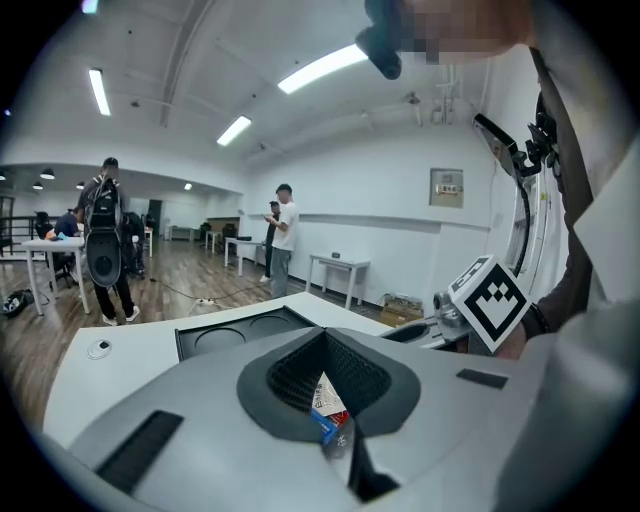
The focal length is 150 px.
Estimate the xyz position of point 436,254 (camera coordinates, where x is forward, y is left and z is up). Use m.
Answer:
(1.730, -1.529, -0.010)

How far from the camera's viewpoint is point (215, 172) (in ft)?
10.622

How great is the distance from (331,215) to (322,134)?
1693 mm

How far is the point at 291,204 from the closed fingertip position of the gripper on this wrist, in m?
1.968

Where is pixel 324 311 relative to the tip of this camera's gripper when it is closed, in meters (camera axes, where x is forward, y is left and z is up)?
(0.417, -0.003, -0.157)

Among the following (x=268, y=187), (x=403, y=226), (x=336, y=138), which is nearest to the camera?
(x=403, y=226)

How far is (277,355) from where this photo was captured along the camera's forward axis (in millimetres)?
67

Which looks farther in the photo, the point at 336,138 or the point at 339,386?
the point at 336,138

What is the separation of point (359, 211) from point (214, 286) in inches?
105.88

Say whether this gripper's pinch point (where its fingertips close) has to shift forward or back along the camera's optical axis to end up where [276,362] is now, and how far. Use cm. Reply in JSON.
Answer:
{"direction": "back", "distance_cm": 4.8}

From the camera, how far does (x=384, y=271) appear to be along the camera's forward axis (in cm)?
219.4

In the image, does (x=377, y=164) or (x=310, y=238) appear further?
(x=310, y=238)

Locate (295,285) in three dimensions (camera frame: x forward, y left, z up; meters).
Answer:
(2.925, 0.515, -0.630)

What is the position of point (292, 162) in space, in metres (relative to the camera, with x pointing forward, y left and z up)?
(3.088, 0.657, 2.071)

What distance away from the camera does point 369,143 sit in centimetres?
212.8

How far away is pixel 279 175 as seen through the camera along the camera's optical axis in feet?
10.968

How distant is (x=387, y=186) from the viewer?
2.049 m

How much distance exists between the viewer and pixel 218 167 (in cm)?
325.0

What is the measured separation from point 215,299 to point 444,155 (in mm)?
3772

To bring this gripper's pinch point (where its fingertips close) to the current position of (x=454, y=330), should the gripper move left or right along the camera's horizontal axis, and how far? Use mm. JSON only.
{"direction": "right", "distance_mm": 120}

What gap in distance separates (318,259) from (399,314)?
1.338 meters

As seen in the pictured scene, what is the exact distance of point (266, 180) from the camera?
362.2 centimetres

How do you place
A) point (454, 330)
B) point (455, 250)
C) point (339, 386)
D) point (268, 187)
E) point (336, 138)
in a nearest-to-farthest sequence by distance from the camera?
point (339, 386)
point (454, 330)
point (455, 250)
point (336, 138)
point (268, 187)

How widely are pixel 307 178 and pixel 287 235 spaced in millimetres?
1621

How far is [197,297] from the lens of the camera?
5.615 feet

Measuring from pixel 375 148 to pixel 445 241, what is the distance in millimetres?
1776
